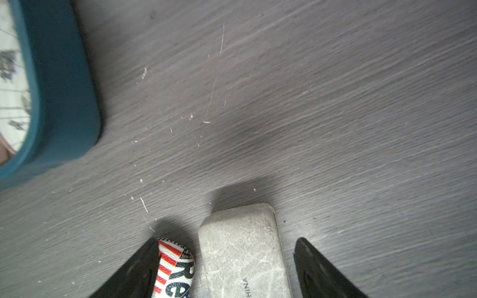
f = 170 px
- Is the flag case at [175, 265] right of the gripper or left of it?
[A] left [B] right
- A
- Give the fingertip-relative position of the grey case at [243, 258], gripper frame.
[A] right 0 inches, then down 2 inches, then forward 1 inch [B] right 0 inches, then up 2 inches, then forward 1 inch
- A
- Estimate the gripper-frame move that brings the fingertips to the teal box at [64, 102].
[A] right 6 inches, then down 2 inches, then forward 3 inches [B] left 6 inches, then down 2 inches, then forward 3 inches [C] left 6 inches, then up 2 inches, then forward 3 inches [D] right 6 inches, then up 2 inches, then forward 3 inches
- C
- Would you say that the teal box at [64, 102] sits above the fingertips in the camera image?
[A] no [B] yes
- B
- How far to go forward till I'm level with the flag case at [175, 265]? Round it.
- 1 inch.
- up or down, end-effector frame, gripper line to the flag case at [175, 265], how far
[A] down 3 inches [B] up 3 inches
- A
